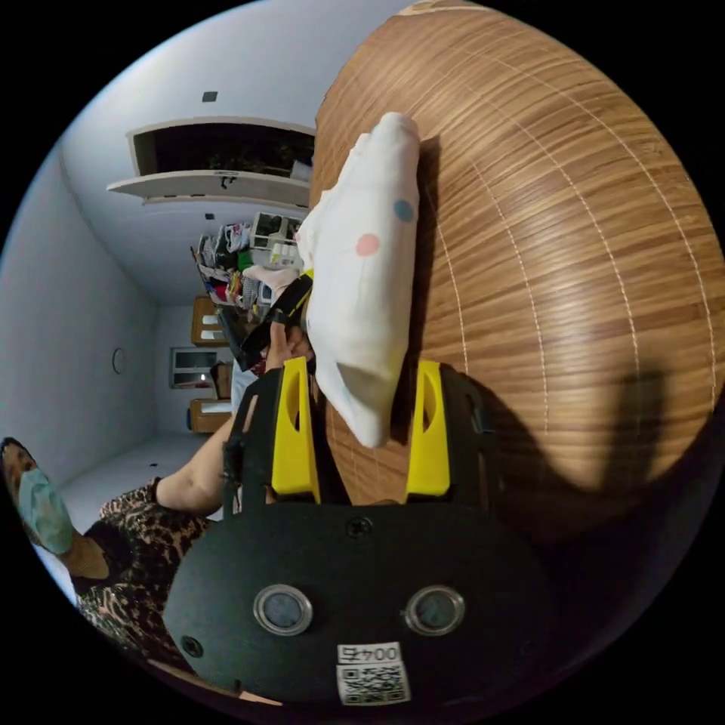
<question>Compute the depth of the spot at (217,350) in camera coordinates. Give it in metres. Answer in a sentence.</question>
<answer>The z-distance from the camera to the spot at (217,350) is 4.679 m.</answer>
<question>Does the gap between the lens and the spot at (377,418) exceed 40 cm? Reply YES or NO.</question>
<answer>NO</answer>
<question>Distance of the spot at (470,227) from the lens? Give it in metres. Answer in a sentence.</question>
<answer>From where the picture was taken, the spot at (470,227) is about 0.150 m away.</answer>
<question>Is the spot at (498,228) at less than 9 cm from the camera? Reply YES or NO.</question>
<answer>NO</answer>
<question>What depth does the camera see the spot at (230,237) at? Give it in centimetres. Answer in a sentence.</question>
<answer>The spot at (230,237) has a depth from the camera of 215.5 cm.</answer>
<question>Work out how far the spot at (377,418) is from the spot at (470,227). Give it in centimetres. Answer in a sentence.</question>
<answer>As the crow flies, the spot at (377,418) to the spot at (470,227) is 20.3 cm.</answer>
